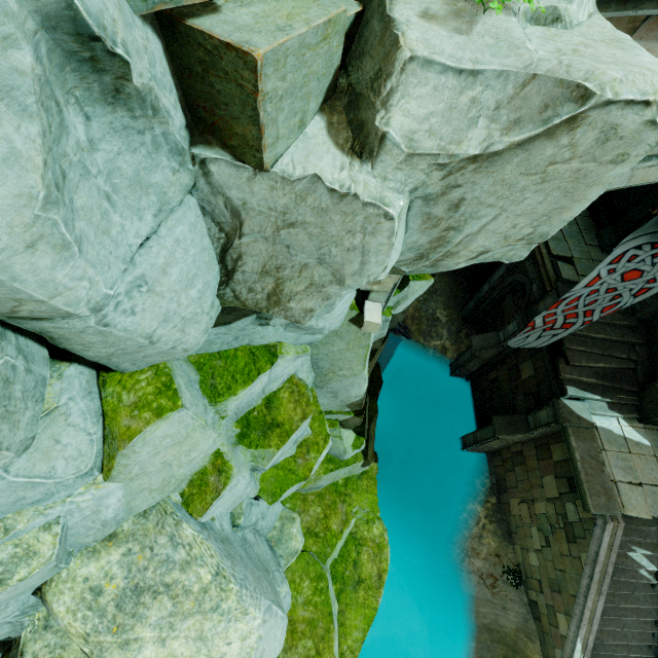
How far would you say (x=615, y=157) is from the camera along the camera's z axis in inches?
91.0

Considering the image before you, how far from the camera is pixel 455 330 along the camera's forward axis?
53.9 feet

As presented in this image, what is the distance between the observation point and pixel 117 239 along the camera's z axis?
83.7 inches

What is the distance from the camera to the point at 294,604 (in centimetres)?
812

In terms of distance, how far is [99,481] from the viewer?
13.0 ft

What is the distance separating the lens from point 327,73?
244 cm

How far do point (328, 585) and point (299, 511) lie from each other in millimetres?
1898

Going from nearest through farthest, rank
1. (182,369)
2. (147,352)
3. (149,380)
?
(147,352) < (149,380) < (182,369)

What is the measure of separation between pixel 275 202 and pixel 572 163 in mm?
2179

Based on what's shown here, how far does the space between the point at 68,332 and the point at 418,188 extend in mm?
2875

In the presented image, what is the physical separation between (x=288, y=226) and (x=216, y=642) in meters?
5.13

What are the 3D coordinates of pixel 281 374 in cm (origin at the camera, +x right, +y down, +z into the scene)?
(-89, 86, 615)

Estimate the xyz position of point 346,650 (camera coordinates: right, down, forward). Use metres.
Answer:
(0.47, 8.37, 8.57)

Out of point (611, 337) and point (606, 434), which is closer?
point (606, 434)

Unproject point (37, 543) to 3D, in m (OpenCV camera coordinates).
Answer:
(-3.10, 2.28, 3.50)

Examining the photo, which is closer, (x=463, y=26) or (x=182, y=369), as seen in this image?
(x=463, y=26)

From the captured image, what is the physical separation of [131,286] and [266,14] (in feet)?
6.55

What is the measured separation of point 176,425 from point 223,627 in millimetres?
2675

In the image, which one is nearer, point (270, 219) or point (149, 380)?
point (270, 219)

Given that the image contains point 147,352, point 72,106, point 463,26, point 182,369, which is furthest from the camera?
point 182,369

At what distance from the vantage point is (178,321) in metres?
3.07

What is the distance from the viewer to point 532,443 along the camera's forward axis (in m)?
11.5

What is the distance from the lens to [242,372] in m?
5.44
